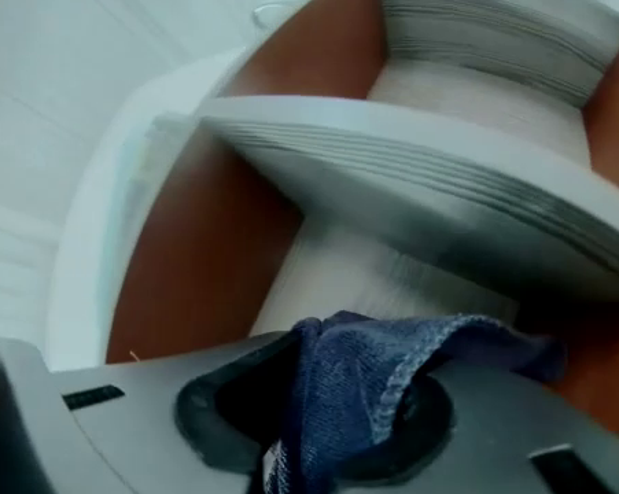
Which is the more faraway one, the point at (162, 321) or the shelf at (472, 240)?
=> the point at (162, 321)
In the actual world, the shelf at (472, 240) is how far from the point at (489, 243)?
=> approx. 0.007 m
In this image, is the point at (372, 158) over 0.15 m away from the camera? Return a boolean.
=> false
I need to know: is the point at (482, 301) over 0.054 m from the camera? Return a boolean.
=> true
